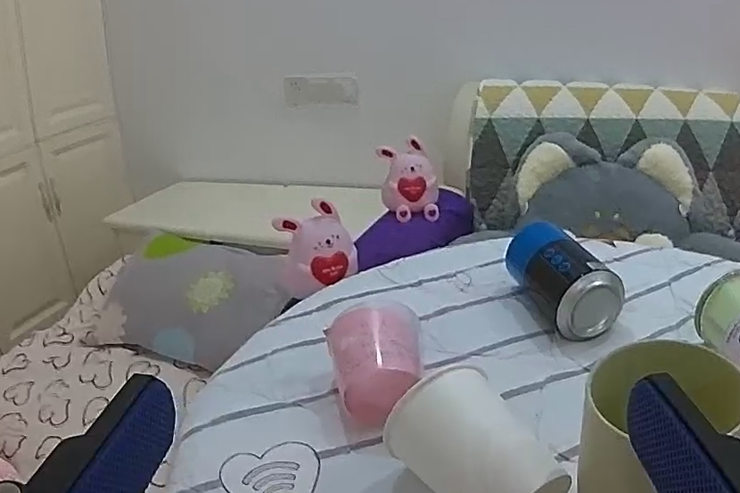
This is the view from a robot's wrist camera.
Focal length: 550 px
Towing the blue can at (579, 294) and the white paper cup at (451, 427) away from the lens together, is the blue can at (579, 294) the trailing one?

no

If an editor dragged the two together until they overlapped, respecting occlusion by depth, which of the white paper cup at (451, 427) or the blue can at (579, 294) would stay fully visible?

the white paper cup

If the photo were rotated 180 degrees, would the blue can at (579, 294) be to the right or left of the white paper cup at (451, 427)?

left

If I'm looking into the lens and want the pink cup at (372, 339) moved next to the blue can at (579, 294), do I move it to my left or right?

left

